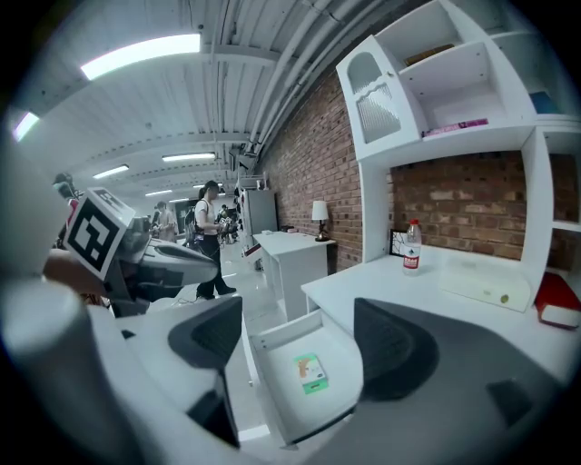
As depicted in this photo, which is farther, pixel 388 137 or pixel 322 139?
pixel 322 139

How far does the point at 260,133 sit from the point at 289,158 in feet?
3.299

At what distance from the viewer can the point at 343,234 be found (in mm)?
1176

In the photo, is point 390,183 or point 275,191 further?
point 275,191

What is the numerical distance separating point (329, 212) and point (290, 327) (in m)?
1.071

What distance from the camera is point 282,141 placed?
6.569ft

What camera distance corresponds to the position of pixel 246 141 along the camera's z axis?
2.615 metres

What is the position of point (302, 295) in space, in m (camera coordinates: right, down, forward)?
(0.074, 0.582, 1.189)

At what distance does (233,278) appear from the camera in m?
2.304

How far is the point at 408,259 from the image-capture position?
44.4 centimetres

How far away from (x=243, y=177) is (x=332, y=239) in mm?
2491

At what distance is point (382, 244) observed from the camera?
0.697 m

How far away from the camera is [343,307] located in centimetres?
35.9

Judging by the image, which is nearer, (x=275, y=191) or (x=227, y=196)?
(x=275, y=191)

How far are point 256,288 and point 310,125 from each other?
2280 mm

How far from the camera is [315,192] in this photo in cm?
146.3

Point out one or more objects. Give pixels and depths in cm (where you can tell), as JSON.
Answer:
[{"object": "packet", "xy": [310, 372]}, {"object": "drawer", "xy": [283, 334], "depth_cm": 44.4}]

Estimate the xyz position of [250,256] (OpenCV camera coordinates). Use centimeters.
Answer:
(-60.7, 33.3, 180.0)
